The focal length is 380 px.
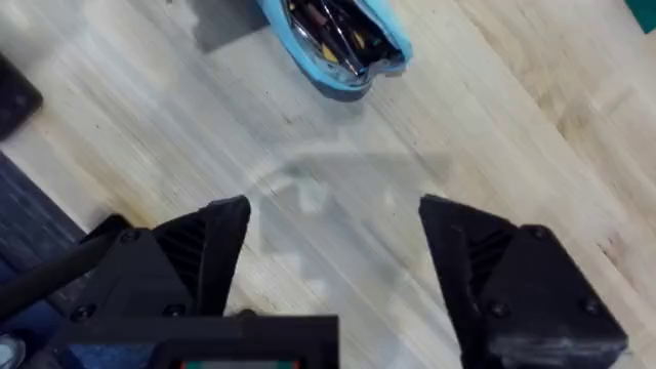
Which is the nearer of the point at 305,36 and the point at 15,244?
the point at 305,36

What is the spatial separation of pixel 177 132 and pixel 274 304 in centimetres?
21.3

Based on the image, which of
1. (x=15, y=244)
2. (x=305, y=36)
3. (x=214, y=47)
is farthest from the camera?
(x=15, y=244)

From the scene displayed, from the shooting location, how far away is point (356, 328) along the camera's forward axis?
16.65 inches

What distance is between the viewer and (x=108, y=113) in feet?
1.261

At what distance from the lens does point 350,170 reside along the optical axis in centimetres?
40.2

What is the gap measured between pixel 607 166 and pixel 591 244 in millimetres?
89

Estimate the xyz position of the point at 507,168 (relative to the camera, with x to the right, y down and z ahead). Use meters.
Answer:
(0.192, -0.011, 0.410)

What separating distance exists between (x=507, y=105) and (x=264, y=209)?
0.932 feet

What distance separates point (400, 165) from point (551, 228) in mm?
188

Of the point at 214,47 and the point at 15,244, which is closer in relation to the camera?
the point at 214,47

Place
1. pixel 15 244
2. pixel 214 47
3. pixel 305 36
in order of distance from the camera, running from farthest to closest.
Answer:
pixel 15 244, pixel 214 47, pixel 305 36

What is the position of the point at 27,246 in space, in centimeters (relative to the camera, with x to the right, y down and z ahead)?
(-100.9, 22.3, 123.4)

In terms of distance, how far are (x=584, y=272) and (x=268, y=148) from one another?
0.386 m

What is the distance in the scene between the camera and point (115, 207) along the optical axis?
0.395 metres

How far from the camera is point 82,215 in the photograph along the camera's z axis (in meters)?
0.394

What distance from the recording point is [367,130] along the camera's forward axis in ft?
1.308

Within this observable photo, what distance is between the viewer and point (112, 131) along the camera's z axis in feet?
1.268

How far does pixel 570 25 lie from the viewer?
396 mm

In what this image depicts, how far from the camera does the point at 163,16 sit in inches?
14.84

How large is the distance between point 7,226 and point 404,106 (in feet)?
4.677

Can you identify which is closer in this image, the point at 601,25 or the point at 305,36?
the point at 305,36

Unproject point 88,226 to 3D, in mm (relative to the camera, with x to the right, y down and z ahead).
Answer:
(-258, 50, 396)
